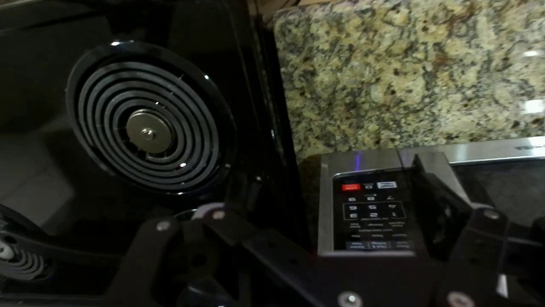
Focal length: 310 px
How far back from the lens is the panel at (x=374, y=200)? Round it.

0.33 m.

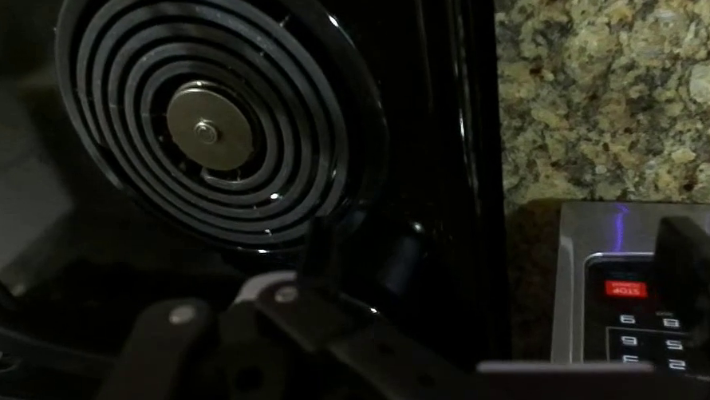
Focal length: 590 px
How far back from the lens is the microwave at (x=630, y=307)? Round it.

0.29 m.

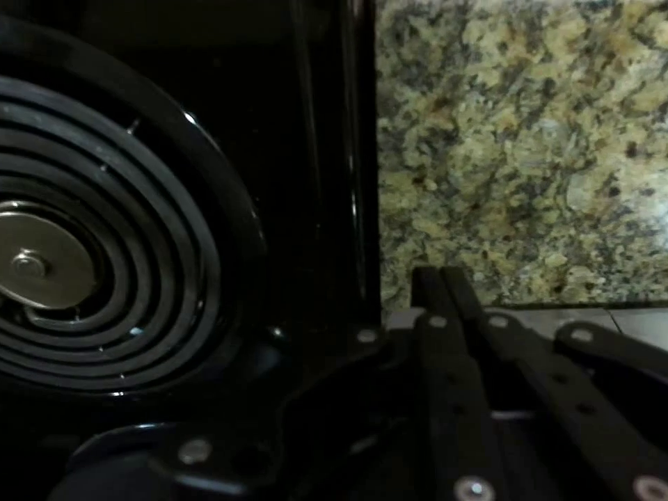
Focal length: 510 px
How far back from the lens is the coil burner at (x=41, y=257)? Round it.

0.25 m.

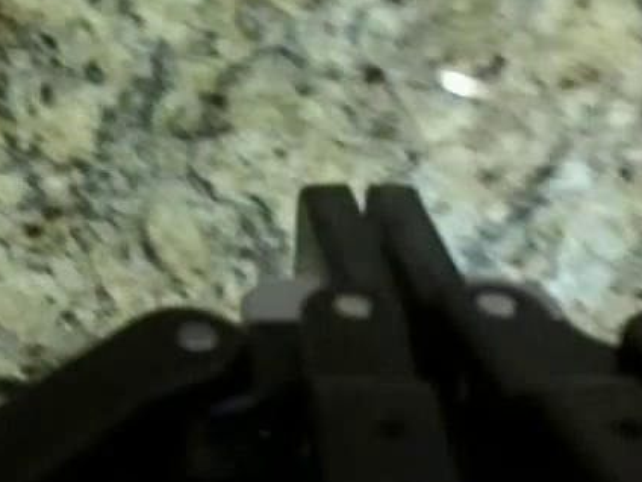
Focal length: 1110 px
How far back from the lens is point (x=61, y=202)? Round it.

0.30 m.

